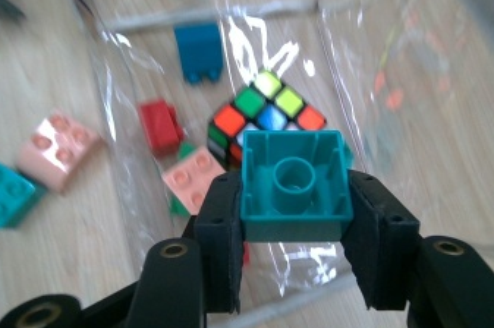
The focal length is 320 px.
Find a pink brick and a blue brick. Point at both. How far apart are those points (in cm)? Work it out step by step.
Pink brick: at (189, 179), depth ~ 18.7 cm
Blue brick: at (200, 46), depth ~ 22.8 cm
Offset in the image plane ~ 9.5 cm
Depth offset = 22.8 - 18.7 = 4.1 cm
Straight-line distance = sqrt(offset in the image plane**2 + depth offset**2) = sqrt(9.5**2 + 4.1**2) = 10.3 cm
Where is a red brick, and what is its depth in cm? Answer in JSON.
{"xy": [160, 128], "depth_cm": 20.9}
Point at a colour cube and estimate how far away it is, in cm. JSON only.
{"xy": [267, 107], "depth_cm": 20.1}
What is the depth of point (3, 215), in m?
0.190
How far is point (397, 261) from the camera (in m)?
0.071
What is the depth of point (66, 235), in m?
0.212
